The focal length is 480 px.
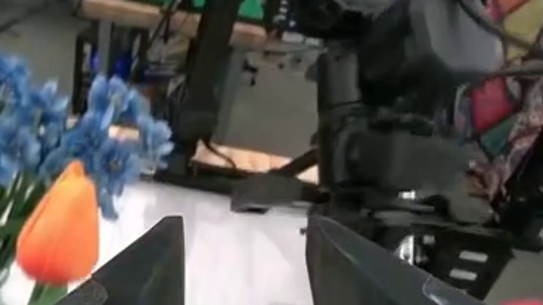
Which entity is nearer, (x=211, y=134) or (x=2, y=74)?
(x=2, y=74)

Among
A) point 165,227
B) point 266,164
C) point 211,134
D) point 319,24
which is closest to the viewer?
point 165,227

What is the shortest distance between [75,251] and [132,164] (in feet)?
0.444

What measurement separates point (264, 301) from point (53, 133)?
0.398 m

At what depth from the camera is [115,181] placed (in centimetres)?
29.2

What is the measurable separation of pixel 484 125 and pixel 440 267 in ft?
9.582

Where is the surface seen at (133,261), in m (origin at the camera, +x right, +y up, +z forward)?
(-0.024, -0.019, 0.079)

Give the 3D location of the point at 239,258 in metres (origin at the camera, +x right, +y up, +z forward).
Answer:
(-0.047, -0.151, 0.679)

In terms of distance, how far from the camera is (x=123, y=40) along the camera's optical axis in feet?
7.272

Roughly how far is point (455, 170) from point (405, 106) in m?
0.053

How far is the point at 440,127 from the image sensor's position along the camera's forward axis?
1.095ft

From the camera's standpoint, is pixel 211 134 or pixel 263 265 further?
pixel 211 134

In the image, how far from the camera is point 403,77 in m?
0.331

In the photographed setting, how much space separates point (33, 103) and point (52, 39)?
3977mm

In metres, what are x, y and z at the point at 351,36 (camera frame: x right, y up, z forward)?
(0.061, 0.091, 0.387)

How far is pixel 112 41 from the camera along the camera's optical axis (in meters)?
2.067

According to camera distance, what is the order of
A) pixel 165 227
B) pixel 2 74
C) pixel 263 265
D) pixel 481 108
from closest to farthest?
pixel 165 227
pixel 2 74
pixel 263 265
pixel 481 108

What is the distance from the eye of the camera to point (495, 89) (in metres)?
3.514

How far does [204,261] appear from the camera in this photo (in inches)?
25.68

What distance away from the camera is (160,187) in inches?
30.83

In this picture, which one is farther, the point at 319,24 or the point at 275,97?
the point at 275,97

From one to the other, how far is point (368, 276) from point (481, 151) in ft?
12.195

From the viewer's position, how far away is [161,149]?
32.4 centimetres
